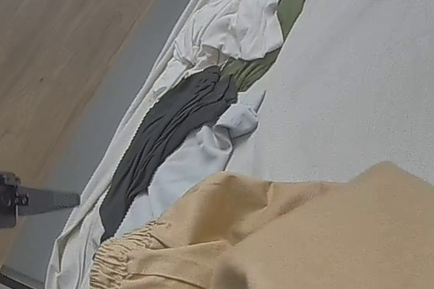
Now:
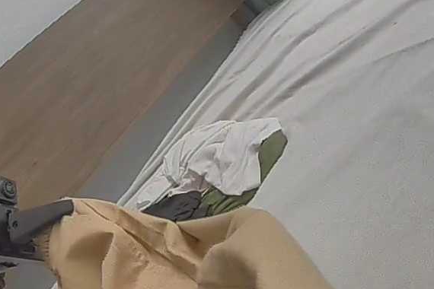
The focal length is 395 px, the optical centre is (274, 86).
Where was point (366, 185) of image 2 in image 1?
[405, 11]
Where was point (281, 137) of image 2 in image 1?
out of view
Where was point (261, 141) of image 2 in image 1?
[278, 0]
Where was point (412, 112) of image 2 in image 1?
out of view
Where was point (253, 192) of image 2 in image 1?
[277, 51]
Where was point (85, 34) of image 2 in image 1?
out of view
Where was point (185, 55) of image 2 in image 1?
out of view
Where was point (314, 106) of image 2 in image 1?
out of view
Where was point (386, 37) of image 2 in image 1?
out of view
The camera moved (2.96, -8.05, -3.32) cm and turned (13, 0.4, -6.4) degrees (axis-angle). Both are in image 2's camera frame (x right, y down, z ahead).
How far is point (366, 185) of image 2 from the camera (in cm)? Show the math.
In image 1: (405, 11)
Lens distortion: too large to triangulate
Depth by eye ≈ 41.9 cm
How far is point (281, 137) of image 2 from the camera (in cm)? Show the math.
In image 1: out of view, so can't triangulate
Depth by eye ≈ 63.1 cm
